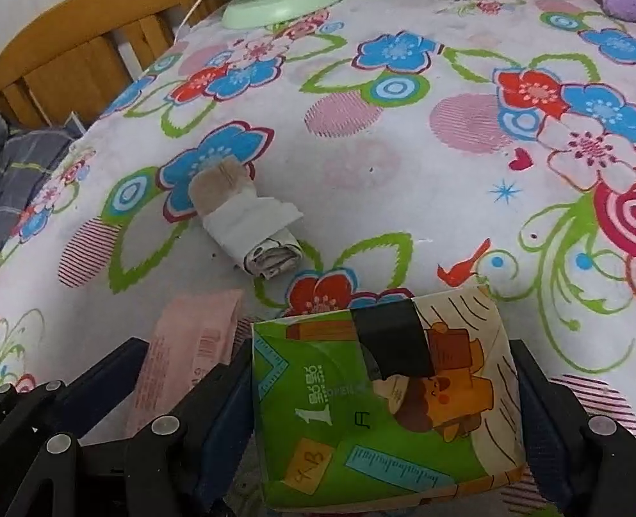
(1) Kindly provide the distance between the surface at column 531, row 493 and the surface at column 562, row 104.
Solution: Estimated: 23.3 centimeters.
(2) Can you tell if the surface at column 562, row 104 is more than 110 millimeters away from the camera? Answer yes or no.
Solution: Yes
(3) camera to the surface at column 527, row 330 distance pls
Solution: It's roughly 13.9 centimeters from the lens.
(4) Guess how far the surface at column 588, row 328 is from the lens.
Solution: The surface at column 588, row 328 sits about 13.1 centimeters away.
